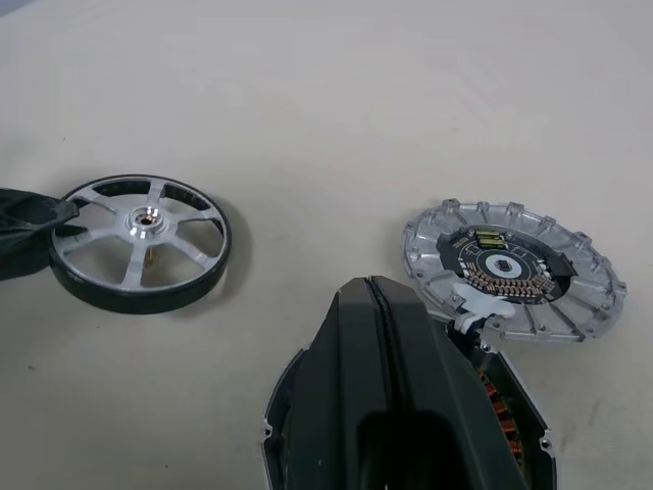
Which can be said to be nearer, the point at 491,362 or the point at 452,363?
the point at 452,363

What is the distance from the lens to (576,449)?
0.471 ft

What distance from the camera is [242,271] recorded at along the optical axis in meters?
0.20

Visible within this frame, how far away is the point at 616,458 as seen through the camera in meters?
0.14

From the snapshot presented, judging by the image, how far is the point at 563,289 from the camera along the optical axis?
16.5 centimetres

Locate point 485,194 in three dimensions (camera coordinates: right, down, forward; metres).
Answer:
(0.084, -0.026, 0.207)

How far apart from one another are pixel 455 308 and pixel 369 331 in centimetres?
9.1

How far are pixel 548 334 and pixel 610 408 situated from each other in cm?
4.0

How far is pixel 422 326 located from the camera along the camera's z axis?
69mm

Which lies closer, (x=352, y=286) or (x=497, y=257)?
(x=352, y=286)

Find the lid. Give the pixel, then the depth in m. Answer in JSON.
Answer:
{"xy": [511, 267], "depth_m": 0.174}

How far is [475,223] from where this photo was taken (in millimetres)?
195

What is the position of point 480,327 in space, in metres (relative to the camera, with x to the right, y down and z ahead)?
(0.057, 0.030, 0.145)

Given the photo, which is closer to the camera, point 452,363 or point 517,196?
point 452,363

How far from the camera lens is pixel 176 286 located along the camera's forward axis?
6.85 inches

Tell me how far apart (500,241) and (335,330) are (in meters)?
0.14

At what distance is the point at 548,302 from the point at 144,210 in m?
0.18

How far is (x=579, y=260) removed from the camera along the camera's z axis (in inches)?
6.84
